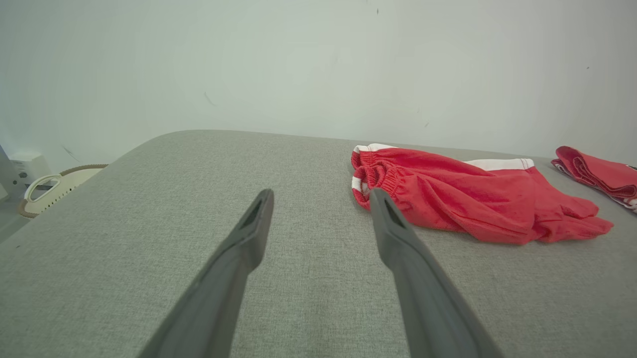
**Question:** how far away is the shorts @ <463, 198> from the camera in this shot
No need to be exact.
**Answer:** 25cm.

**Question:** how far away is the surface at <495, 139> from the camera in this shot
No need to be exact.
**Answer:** 64cm.

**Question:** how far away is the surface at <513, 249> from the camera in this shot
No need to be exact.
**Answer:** 24cm.

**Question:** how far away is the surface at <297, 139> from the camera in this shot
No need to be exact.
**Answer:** 45cm.

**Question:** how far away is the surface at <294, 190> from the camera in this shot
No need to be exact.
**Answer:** 30cm.

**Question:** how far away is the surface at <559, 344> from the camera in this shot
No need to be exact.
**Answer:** 17cm.

